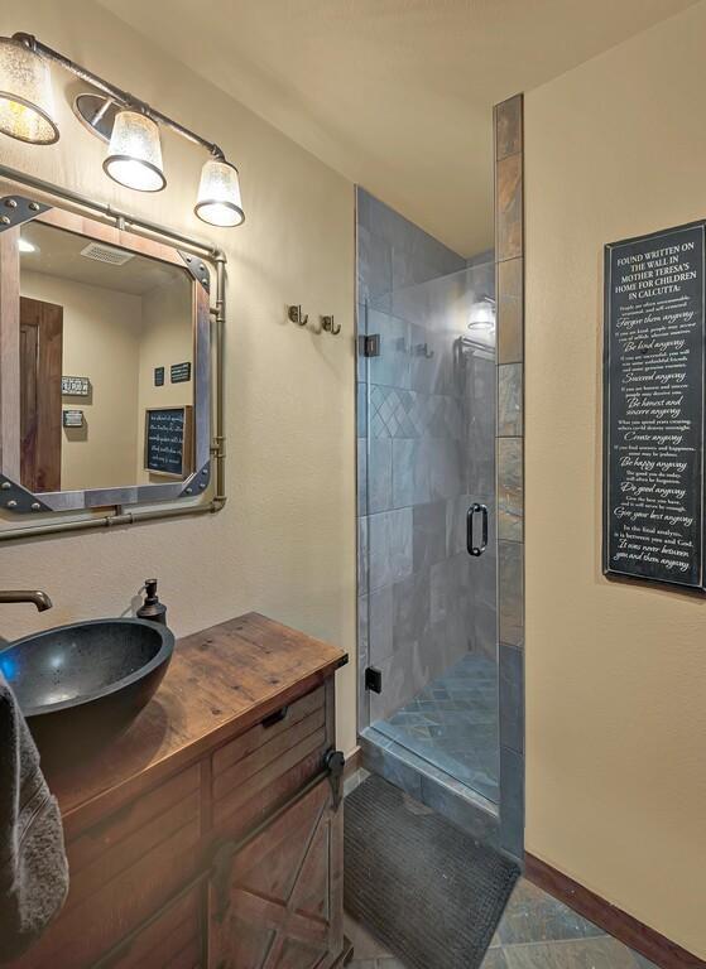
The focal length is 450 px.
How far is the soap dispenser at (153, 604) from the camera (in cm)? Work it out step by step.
Edges: (152, 578), (152, 622)
True size ≈ 11.8 cm
Size in pixels = 622 − 578 = 44 px
Distance = focal length × true size ÷ size in pixels = 450 × 11.8 ÷ 44 = 120.7 cm
